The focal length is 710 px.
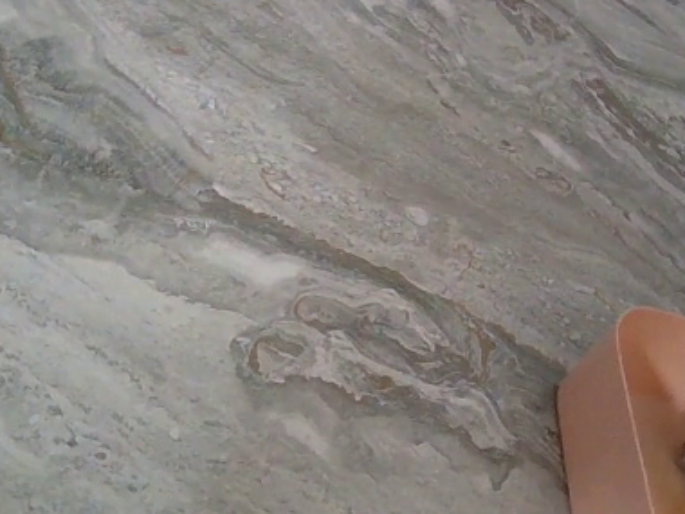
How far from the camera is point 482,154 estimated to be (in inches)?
13.45

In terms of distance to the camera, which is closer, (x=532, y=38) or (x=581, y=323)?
(x=581, y=323)

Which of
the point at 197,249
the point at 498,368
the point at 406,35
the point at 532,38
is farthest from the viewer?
the point at 532,38

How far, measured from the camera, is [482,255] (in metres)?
0.299

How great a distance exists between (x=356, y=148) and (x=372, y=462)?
0.462ft

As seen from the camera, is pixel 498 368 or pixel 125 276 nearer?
pixel 125 276

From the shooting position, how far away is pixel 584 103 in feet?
1.349

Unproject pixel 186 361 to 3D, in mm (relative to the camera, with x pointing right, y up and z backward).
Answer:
(-48, -32, -217)

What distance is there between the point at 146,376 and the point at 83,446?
0.028 metres

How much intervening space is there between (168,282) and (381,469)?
0.091m

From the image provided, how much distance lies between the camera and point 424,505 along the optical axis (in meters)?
0.218

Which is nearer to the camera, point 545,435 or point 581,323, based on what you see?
point 545,435

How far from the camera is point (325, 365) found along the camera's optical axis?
23.6 cm

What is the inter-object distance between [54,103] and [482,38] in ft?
0.806

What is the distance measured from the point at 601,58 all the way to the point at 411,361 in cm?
29.8

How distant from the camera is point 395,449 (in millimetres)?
226

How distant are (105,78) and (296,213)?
0.089 meters

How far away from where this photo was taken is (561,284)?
30.7cm

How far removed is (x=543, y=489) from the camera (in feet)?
0.785

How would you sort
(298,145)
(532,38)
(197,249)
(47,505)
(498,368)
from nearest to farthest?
(47,505)
(197,249)
(498,368)
(298,145)
(532,38)

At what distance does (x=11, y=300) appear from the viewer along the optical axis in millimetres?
207

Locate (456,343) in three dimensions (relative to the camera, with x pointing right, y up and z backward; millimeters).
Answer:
(43, -33, -264)

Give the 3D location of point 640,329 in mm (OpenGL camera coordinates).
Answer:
(110, -27, -255)
